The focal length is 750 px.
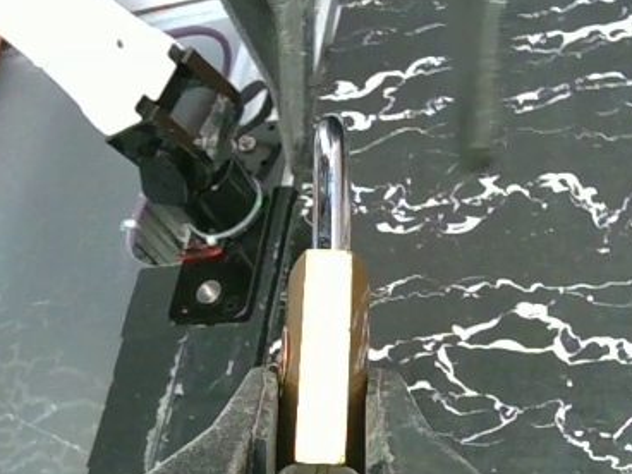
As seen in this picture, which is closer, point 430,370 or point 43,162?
point 430,370

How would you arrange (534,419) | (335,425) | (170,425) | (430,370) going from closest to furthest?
(335,425)
(534,419)
(430,370)
(170,425)

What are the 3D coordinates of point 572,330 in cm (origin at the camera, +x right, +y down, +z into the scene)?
(16.2, 5.9, 45.7)

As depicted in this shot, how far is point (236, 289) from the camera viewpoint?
57.4 centimetres

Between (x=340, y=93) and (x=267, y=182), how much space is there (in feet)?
0.347

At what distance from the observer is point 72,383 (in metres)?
0.588

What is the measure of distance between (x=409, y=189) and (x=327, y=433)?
46.2 cm

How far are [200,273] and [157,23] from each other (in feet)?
1.192

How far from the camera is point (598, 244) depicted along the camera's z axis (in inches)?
19.12

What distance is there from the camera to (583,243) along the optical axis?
1.608 ft

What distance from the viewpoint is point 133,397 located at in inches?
21.88

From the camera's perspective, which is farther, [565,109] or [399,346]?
[565,109]

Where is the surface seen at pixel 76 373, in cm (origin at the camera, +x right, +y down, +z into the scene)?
(-18.7, 10.8, 59.2)

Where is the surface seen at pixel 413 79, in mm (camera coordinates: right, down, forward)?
(84, -133, 643)

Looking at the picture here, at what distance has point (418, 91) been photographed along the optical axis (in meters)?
0.633

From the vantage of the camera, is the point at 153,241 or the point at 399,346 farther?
the point at 153,241

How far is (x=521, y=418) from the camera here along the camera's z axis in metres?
0.437

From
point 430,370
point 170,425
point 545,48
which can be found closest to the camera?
point 430,370

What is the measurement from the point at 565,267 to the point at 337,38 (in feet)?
1.113

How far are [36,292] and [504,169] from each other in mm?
411

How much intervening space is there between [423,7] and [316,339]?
61.4 centimetres

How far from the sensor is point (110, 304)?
622 mm

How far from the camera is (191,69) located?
516 millimetres
